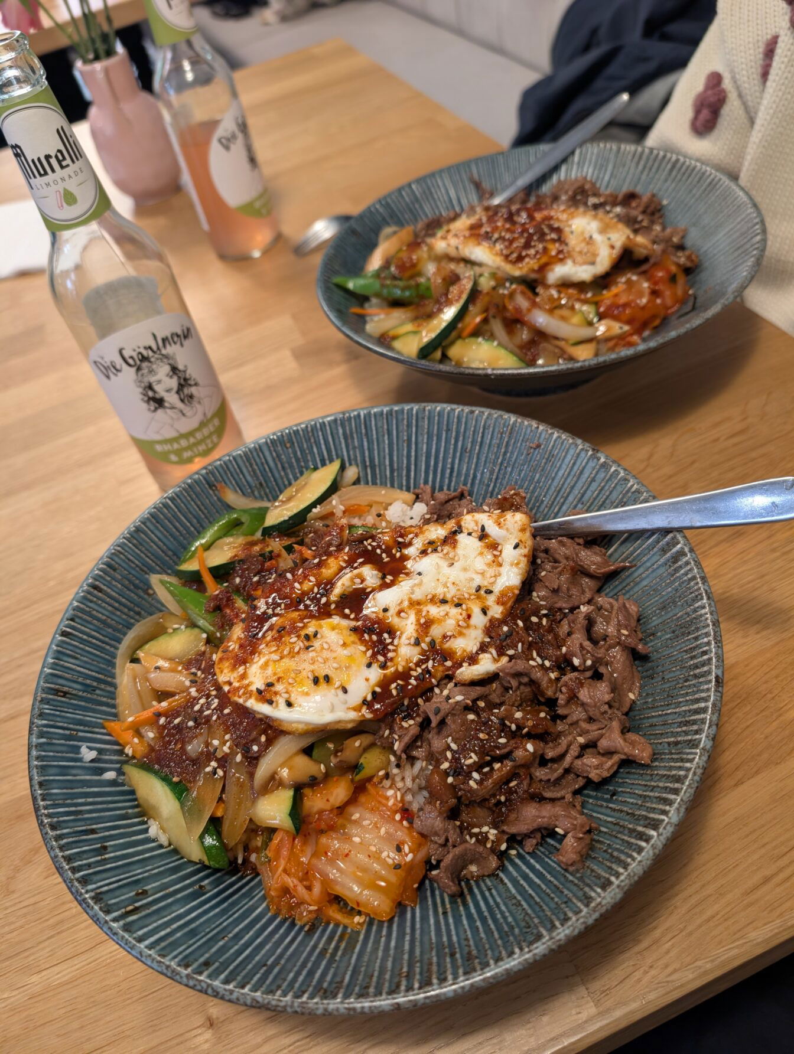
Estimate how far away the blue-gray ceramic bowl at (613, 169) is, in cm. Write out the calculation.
Edges: (341, 334), (752, 198)
Physical size ≈ 26.9 cm
Apparent size = √((752 - 341)² + (334 - 198)²) = 433 px
Focal length ≈ 730 px
Distance from the camera = focal length · physical size / apparent size = 730 · 26.9 / 433 = 45.4 cm
